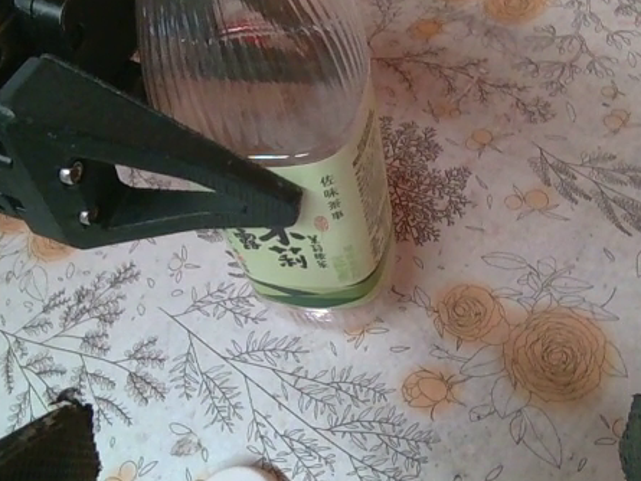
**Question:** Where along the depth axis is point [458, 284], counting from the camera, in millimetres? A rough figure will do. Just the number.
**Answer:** 258

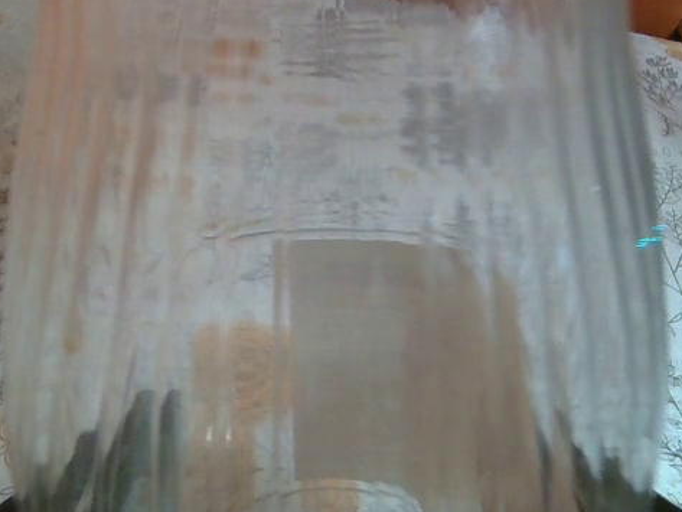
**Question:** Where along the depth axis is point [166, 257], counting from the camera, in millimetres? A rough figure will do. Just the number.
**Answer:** 210

